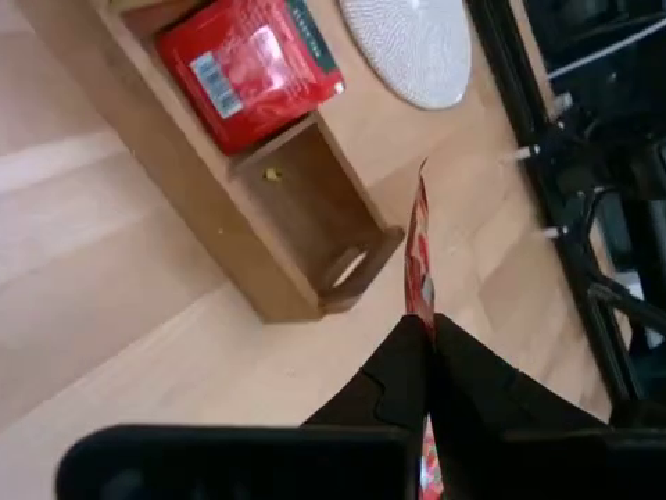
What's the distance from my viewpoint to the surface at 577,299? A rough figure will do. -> Looks like 0.57 m.
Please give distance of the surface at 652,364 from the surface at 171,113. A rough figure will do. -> Around 0.76 m.
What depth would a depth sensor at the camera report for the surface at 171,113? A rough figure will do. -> Around 0.19 m.
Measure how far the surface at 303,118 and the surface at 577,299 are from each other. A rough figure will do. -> Estimated: 0.49 m.
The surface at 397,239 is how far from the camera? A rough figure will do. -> 0.26 m.
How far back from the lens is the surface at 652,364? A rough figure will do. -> Close to 0.65 m.
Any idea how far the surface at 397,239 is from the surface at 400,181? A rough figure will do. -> Roughly 0.12 m.
